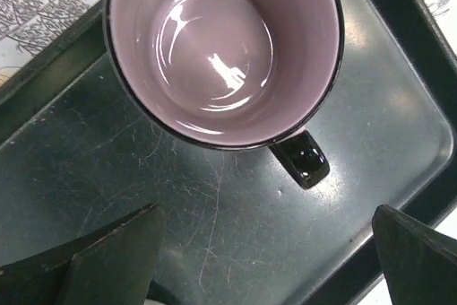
Is the gripper lined up with the mauve cup seen at (247, 39) to within 0.019m? (yes/no) No.
fingertips to the mauve cup seen at (247, 39), forward component along the tool axis only? About 0.067m.
